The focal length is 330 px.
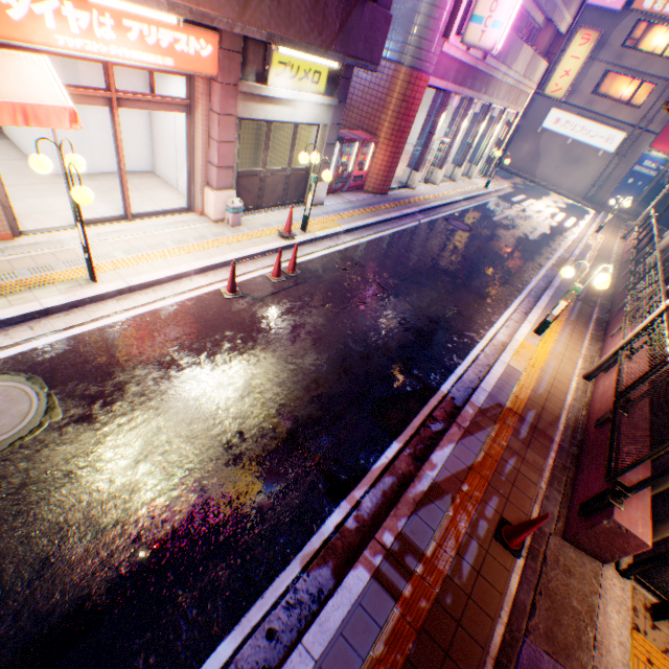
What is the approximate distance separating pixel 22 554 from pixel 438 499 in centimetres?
507

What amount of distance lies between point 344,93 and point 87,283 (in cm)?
886

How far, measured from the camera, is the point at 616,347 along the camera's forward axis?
7746 mm

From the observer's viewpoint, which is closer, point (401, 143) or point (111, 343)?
point (111, 343)

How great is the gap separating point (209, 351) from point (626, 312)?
10925 millimetres

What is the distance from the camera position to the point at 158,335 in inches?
243

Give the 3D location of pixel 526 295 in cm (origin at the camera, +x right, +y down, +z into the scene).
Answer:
(681, -139, 1187)

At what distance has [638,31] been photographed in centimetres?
2473

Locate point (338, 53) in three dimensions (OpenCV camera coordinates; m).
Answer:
(0.09, -6.71, 8.00)

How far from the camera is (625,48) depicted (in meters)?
25.1

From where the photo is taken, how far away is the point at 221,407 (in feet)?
17.8

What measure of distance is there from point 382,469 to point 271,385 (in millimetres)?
2365

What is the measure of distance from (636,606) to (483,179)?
26142 millimetres

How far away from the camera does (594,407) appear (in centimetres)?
729

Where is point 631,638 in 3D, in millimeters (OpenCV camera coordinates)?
(3667, 3745, 4125)

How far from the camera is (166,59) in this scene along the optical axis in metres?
6.39

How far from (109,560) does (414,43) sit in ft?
52.0

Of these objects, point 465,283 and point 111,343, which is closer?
point 111,343

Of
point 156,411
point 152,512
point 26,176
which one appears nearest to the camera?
point 152,512

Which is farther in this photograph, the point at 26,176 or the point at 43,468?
the point at 26,176

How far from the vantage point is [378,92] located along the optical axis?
13.0 m

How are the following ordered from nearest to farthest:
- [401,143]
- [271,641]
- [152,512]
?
[271,641]
[152,512]
[401,143]

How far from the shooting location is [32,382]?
4.90 m
